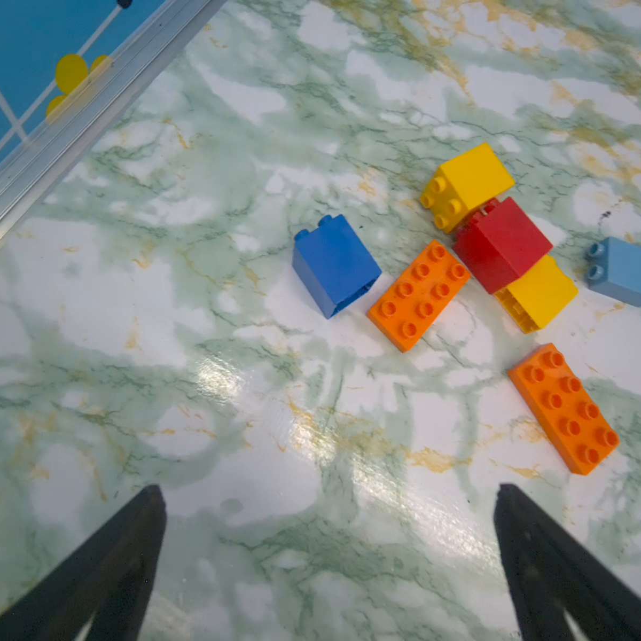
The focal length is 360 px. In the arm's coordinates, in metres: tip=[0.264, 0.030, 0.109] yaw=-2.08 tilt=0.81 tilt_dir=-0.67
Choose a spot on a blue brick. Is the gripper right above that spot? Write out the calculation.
Blue brick: at (335, 265)
Going straight down, the gripper lands at: (289, 467)
Error right in the image: about 0.019 m
Error up in the image: about 0.095 m
Image right, in the arm's axes = (cos(yaw), sin(yaw)) = (cos(-2.08), sin(-2.08)) = (-0.487, -0.873)
Image up, in the arm's axes = (-sin(yaw), cos(yaw)) = (0.873, -0.487)
Move = error right * image right + error up * image up = 0.019 * (-0.487, -0.873) + 0.095 * (0.873, -0.487) = (0.074, -0.063) m
Target = tip + move = (0.264, 0.030) + (0.074, -0.063) = (0.338, -0.033) m
Length of the move = sqrt(0.074^2 + (-0.063)^2) = 0.097 m
Lined up (within 0.02 m)? 0.097 >= 0.02, so no
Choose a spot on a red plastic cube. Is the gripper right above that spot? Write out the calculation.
Red plastic cube: at (499, 243)
Going straight down, the gripper lands at: (289, 467)
Error right in the image: about 0.115 m
Error up in the image: about 0.114 m
Image right, in the arm's axes = (cos(yaw), sin(yaw)) = (cos(-2.08), sin(-2.08)) = (-0.487, -0.873)
Image up, in the arm's axes = (-sin(yaw), cos(yaw)) = (0.873, -0.487)
Move = error right * image right + error up * image up = 0.115 * (-0.487, -0.873) + 0.114 * (0.873, -0.487) = (0.044, -0.156) m
Target = tip + move = (0.264, 0.030) + (0.044, -0.156) = (0.308, -0.126) m
Length of the move = sqrt(0.044^2 + (-0.156)^2) = 0.162 m
Lined up (within 0.02 m)? 0.162 >= 0.02, so no
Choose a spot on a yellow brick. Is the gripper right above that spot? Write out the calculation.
Yellow brick: at (471, 179)
Going straight down, the gripper lands at: (289, 467)
Error right in the image: about 0.102 m
Error up in the image: about 0.153 m
Image right, in the arm's axes = (cos(yaw), sin(yaw)) = (cos(-2.08), sin(-2.08)) = (-0.487, -0.873)
Image up, in the arm's axes = (-sin(yaw), cos(yaw)) = (0.873, -0.487)
Move = error right * image right + error up * image up = 0.102 * (-0.487, -0.873) + 0.153 * (0.873, -0.487) = (0.084, -0.164) m
Target = tip + move = (0.264, 0.030) + (0.084, -0.164) = (0.348, -0.134) m
Length of the move = sqrt(0.084^2 + (-0.164)^2) = 0.184 m
Lined up (within 0.02 m)? 0.184 >= 0.02, so no
